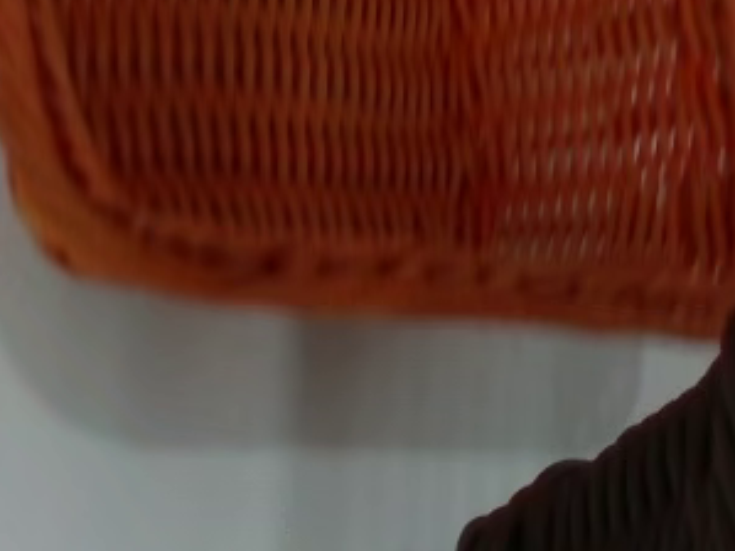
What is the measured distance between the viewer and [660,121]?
1.258ft

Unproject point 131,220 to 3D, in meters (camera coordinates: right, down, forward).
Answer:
(-0.042, -0.010, 0.264)

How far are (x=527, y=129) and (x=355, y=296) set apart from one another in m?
0.135

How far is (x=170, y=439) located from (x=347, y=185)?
0.265ft

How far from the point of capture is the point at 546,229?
1.309 ft

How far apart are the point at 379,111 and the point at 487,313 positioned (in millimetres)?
107

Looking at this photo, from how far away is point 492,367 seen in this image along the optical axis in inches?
16.48

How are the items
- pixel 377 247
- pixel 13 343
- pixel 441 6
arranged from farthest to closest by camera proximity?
pixel 441 6 > pixel 13 343 > pixel 377 247

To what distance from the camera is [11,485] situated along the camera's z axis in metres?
0.340

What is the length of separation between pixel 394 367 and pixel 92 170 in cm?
15.5

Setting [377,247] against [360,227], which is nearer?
[377,247]

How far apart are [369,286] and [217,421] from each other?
0.310ft

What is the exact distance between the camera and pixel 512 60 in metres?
0.414

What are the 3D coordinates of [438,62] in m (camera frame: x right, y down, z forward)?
(0.020, -0.060, 0.418)

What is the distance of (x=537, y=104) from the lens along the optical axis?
40.8cm

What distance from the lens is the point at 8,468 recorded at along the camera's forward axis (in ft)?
1.116

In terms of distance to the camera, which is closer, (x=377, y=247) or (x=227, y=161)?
(x=377, y=247)

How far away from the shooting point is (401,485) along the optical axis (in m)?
0.395

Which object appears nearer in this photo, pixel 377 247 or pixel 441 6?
pixel 377 247

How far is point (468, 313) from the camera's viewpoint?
0.308 meters

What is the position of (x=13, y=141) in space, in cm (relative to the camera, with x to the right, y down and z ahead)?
(-6.3, -2.4, 26.3)

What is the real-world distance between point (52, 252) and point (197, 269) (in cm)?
9.0

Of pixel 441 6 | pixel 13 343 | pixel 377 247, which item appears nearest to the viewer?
pixel 377 247
